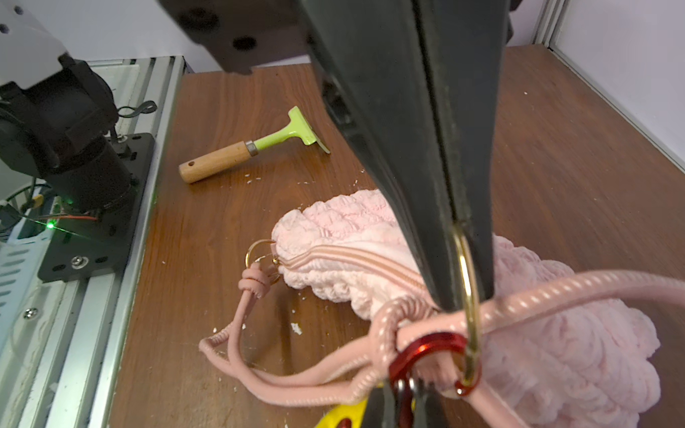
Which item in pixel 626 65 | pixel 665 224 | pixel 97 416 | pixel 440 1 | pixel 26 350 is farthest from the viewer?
pixel 626 65

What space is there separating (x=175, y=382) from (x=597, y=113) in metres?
0.706

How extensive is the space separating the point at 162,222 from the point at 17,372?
0.531 ft

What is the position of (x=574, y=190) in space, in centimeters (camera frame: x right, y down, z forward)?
(32.8, -3.0, 43.9)

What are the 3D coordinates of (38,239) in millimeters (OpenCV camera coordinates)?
(-318, 24, 403)

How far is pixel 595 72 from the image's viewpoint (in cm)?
57.3

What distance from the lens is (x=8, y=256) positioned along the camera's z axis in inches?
15.34

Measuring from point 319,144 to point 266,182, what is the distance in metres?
0.088

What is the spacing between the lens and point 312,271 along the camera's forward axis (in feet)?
0.834

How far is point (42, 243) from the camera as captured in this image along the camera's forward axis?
39.9 cm

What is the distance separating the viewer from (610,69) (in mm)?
541

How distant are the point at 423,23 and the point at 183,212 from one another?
1.328 feet

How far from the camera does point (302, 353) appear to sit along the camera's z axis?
0.311m

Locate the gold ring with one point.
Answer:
(471,298)

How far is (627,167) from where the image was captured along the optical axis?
46.3 centimetres

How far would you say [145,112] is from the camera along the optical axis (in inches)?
21.81

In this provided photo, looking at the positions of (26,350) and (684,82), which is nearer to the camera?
(26,350)

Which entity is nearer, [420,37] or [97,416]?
[420,37]
